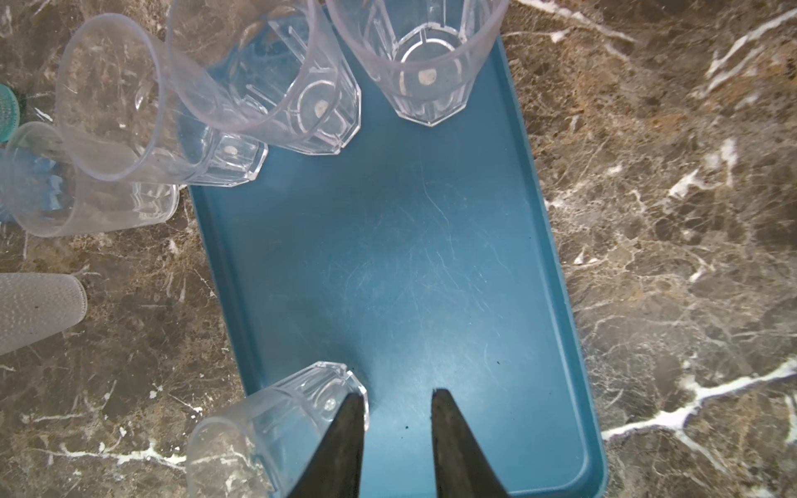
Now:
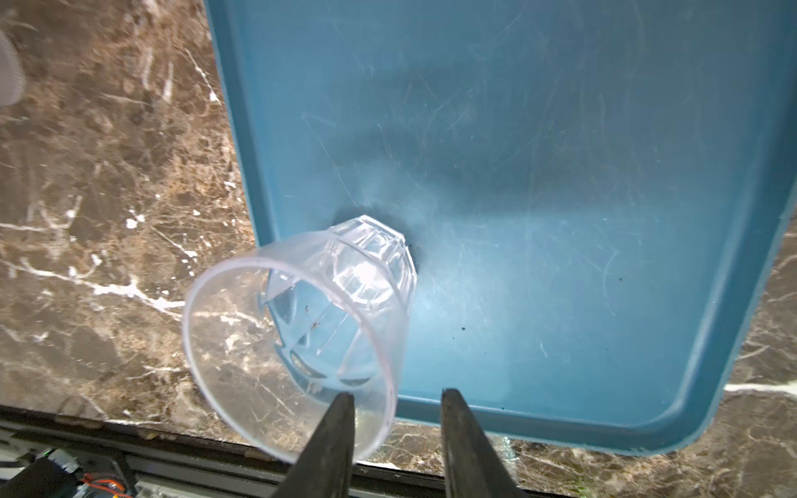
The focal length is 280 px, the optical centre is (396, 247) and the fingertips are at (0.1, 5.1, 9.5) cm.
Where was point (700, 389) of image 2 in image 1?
[592, 440]
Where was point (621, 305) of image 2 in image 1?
[506, 381]
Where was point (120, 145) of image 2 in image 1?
[148, 336]
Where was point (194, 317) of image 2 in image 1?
[197, 464]
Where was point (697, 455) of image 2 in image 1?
out of view
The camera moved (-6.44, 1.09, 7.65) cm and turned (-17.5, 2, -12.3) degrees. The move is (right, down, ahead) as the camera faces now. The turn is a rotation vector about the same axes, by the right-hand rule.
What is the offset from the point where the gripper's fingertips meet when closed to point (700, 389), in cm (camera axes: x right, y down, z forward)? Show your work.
Match in image 1: (592, 440)
Lens distortion: small
Without the rotation = (592, 440) rotated by (17.5, -2, 12.3) degrees = (520, 359)
Parallax in x = 520 − 700 = -180 px
Pixels from centre = 520 − 396 = 124 px
Depth = (focal length × move right − pixels from centre × move ahead) / parallax = (280 × (-6.44) − 124 × 7.65) / (-180) = (-1803.2 − 948.6) / (-180) = -2751.8 / (-180) = 15.3 cm
Right of the camera ≈ 16.6 cm
Down from the camera ≈ 7.3 cm
Offset = (right, down, depth) − fingertips = (16.6, 7.3, 15.3) − (0.1, 5.1, 9.5) = (16.5, 2.2, 5.8) cm
Would closing now pinch that exact spot? no
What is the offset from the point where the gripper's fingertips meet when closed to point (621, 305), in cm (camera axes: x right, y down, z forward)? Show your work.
Match in image 1: (506, 381)
Lens distortion: small
Without the rotation = (506, 381) rotated by (17.5, -2, 12.3) degrees = (466, 303)
Parallax in x = 466 − 621 = -155 px
Pixels from centre = 466 − 396 = 70 px
Depth = (focal length × move right − pixels from centre × move ahead) / parallax = (280 × (-6.44) − 70 × 7.65) / (-155) = (-1803.2 − 535.5) / (-155) = -2338.7 / (-155) = 15.1 cm
Right of the camera ≈ 12.2 cm
Down from the camera ≈ 2.9 cm
Offset = (right, down, depth) − fingertips = (12.2, 2.9, 15.1) − (0.1, 5.1, 9.5) = (12.1, -2.2, 5.6) cm
Would closing now pinch that exact spot? no
